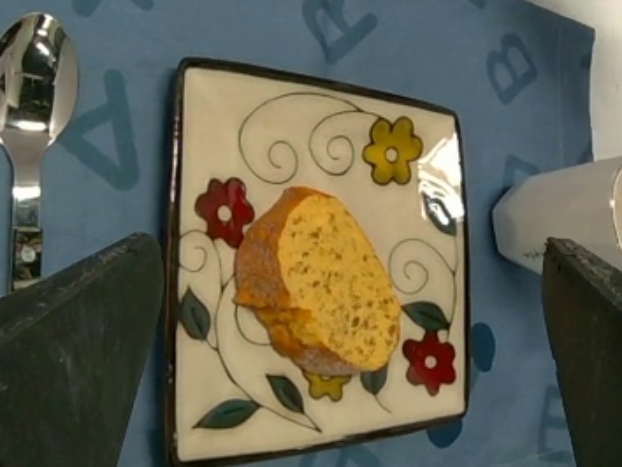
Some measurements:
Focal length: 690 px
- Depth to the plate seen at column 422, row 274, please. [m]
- That's 0.458 m.
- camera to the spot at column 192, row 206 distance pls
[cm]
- About 36.7 cm from the camera.
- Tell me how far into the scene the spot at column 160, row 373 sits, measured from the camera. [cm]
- It's roughly 36.1 cm from the lens.
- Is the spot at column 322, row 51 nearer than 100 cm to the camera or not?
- Yep.
